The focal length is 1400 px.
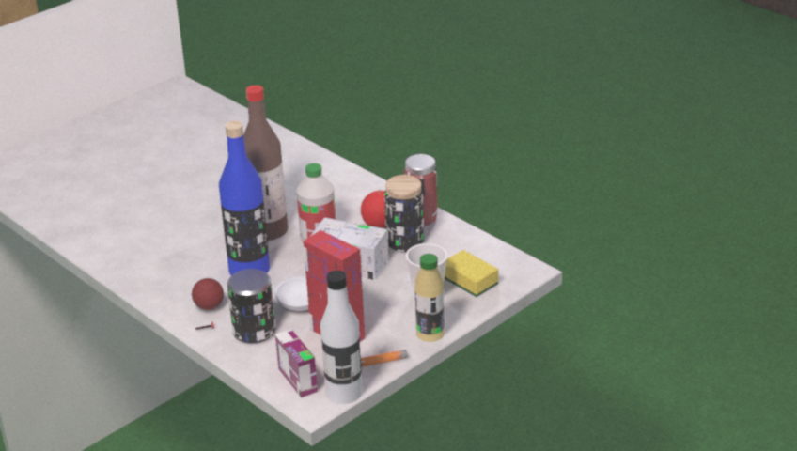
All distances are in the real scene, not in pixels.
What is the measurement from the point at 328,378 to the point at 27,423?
4.416 ft

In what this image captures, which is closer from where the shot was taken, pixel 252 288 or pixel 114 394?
pixel 252 288

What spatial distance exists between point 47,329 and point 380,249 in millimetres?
1082

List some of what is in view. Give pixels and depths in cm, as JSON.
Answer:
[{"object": "can", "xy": [251, 305], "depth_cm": 233.5}, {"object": "ball", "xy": [207, 293], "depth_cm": 243.3}]

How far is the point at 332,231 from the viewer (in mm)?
2539

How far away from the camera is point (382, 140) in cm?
471.2

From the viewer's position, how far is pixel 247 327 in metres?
2.360

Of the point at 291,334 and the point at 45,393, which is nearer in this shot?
the point at 291,334

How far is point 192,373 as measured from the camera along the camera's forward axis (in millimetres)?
3648

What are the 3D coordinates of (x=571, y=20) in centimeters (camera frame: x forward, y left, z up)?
(544.9, -67.3, 79.7)

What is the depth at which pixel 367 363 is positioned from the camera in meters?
2.317

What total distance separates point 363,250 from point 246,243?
0.207 m

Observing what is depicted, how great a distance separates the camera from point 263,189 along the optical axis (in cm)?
258.5

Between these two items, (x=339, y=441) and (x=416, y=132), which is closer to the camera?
(x=339, y=441)

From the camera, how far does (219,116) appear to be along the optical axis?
3.057m

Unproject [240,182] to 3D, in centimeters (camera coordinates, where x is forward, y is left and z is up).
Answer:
(243.4, 27.4, 7.4)

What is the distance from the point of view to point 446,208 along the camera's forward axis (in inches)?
171.24

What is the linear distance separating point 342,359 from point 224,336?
0.296m
